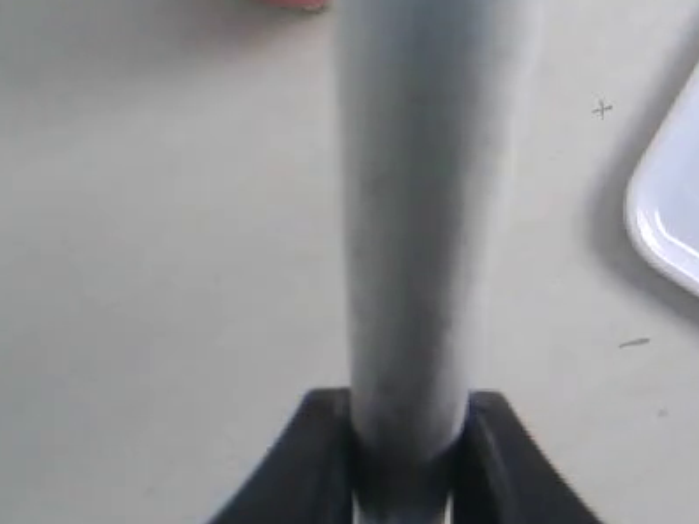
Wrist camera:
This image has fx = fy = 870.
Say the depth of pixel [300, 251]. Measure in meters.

0.382 meters

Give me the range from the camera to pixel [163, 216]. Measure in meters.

0.382 meters

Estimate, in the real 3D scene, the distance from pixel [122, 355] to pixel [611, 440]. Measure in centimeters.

21.3 centimeters

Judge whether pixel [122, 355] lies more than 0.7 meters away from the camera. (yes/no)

no

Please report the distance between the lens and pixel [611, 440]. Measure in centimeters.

37.8 centimeters

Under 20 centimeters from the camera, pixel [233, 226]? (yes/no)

no

